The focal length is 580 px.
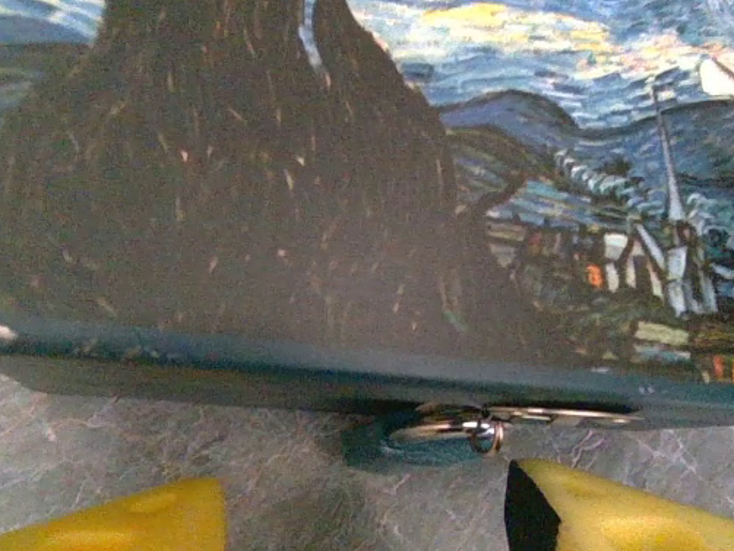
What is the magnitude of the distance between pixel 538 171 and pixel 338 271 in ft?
0.102

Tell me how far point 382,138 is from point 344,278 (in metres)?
0.018

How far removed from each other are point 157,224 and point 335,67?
0.028 meters

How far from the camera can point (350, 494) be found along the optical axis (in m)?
0.127

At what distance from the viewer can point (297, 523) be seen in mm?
122

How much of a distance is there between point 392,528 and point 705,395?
0.257ft

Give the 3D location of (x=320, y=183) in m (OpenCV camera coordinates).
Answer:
(-0.005, -0.010, 0.063)

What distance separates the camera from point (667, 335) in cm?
7.3

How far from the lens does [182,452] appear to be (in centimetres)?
11.8

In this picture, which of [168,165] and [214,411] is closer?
[168,165]

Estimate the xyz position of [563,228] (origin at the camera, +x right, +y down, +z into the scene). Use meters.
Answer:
(0.025, -0.006, 0.073)

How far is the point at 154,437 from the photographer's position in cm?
11.7

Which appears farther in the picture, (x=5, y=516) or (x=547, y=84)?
(x=5, y=516)

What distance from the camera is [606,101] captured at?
8.1cm

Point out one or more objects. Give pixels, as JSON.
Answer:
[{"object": "small silvery ring", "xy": [459, 430]}]

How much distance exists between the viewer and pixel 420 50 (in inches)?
2.88

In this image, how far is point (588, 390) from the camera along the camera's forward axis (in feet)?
0.224

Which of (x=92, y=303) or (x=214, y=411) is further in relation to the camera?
(x=214, y=411)
